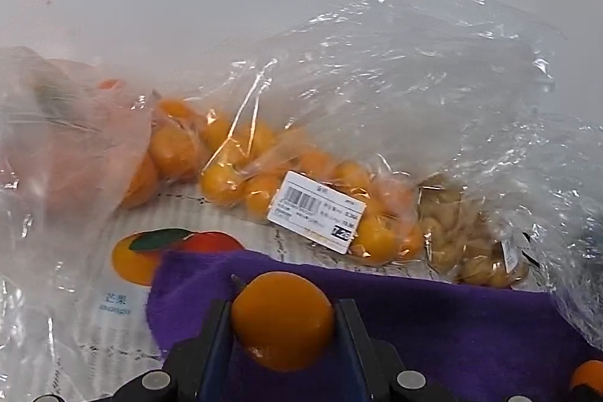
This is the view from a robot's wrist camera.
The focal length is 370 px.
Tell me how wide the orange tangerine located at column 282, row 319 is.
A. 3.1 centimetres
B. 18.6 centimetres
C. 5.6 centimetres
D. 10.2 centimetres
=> A.
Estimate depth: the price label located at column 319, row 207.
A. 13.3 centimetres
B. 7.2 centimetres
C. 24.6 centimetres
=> C.
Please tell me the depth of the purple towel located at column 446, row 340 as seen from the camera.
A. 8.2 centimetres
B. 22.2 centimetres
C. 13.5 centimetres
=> B.
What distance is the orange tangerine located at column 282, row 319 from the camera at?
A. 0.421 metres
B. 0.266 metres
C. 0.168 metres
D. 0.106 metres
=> D.
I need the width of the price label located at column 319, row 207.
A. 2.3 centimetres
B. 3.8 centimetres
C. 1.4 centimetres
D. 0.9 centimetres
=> B.
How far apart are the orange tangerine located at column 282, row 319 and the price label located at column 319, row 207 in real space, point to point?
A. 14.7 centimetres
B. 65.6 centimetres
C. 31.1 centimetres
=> A.
